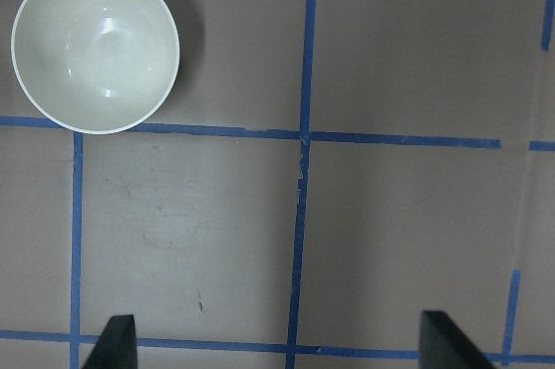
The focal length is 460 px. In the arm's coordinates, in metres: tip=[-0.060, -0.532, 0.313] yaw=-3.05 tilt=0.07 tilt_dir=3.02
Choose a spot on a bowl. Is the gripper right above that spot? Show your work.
Bowl: pixel (95, 50)
Going straight down, the gripper lands at: (230, 175)
Offset right in the image ≈ -0.134 m
Offset up in the image ≈ 0.128 m
Image right, in the arm's axes = (cos(yaw), sin(yaw)) = (cos(-3.05), sin(-3.05)) = (-0.996, -0.091)
Image up, in the arm's axes = (-sin(yaw), cos(yaw)) = (0.091, -0.996)
Move = offset right · image right + offset up · image up = -0.134 · (-0.996, -0.091) + 0.128 · (0.091, -0.996) = (0.145, -0.115) m
New position = tip + move = (-0.060, -0.532) + (0.145, -0.115) = (0.085, -0.647) m
Length of the move = √(0.145² + (-0.115)²) = 0.185 m
Lined up (within 0.02 m)? 0.185 ≥ 0.02, so no
